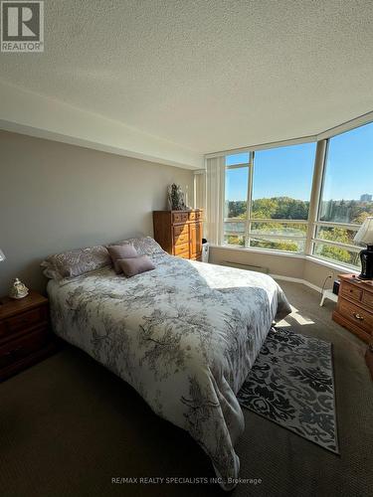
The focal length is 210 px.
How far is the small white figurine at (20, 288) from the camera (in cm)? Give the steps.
Edge pixels: (16, 277), (16, 299)
Actual size: about 21.9 cm
Size in pixels = 299 - 277 = 22 px
Depth = focal length * actual size / size in pixels = 210 * 21.9 / 22 = 209.0 cm
